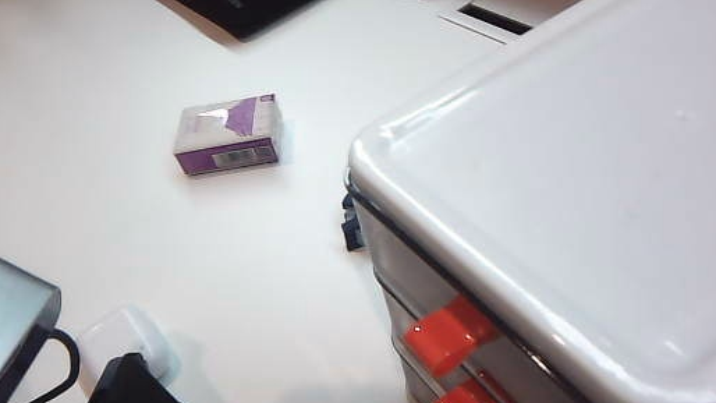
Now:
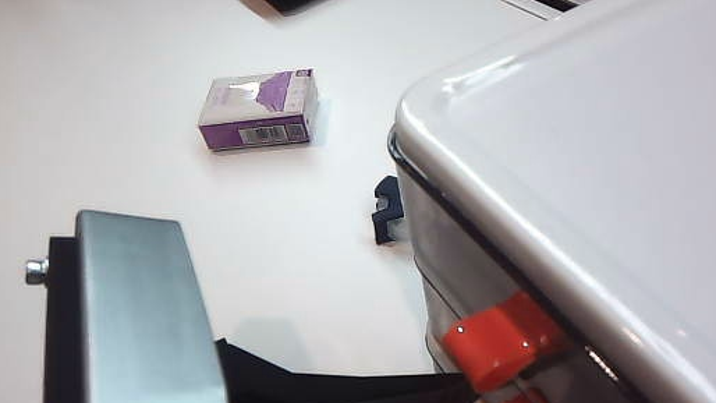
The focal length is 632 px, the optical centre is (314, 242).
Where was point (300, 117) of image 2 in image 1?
[267, 140]
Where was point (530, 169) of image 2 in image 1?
[462, 198]
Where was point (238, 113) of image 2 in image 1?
[210, 140]
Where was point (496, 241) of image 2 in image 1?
[440, 258]
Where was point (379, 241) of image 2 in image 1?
[350, 248]
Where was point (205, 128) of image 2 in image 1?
[180, 156]
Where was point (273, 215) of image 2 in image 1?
[249, 234]
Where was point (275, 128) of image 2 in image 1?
[245, 151]
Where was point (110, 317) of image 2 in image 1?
moved
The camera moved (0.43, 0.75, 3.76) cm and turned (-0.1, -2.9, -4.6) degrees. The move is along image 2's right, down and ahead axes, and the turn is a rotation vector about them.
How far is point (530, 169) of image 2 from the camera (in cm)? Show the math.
Match in image 1: (462, 198)
Lens distortion: small
Without the rotation = (462, 198) rotated by (0.1, 2.9, 4.6) degrees = (499, 210)
Shift in y = 210 - 169 = 41 px
Pixels from centre = 210 - 242 = -32 px
Depth = (focal length * move down - pixels from centre * move ahead) / shift = (632 * 0.75 - (-32) * 3.76) / 41 = (474 - (-120.32)) / 41 = 594.32 / 41 = 14.5 cm
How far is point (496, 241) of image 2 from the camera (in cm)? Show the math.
Match in image 1: (440, 258)
Lens distortion: small
Without the rotation = (440, 258) rotated by (0.1, 2.9, 4.6) degrees = (472, 269)
Shift in y = 269 - 241 = 28 px
Pixels from centre = 269 - 242 = 27 px
Depth = (focal length * move down - pixels from centre * move ahead) / shift = (632 * 0.75 - 27 * 3.76) / 28 = (474 - 101.52) / 28 = 372.48 / 28 = 13.3 cm
